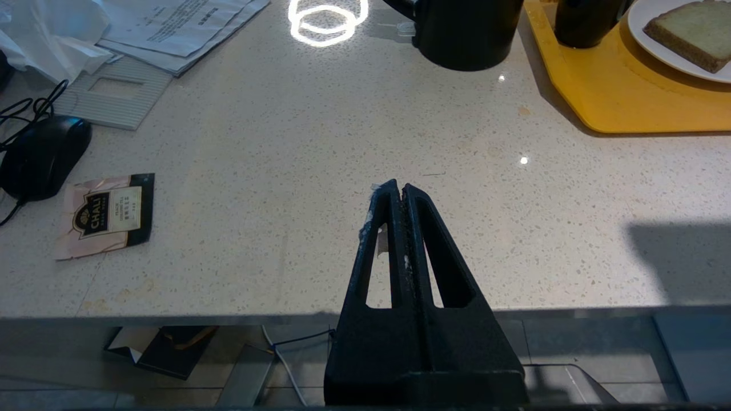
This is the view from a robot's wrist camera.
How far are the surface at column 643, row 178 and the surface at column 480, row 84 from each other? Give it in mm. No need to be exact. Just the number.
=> 218
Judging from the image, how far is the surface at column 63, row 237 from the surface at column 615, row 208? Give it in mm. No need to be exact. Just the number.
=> 573
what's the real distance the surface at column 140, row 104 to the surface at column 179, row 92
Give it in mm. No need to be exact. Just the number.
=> 48
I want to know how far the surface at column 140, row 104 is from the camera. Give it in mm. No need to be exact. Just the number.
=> 466
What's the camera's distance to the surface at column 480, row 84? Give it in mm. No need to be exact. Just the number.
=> 490
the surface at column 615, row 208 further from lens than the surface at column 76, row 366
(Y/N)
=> N.
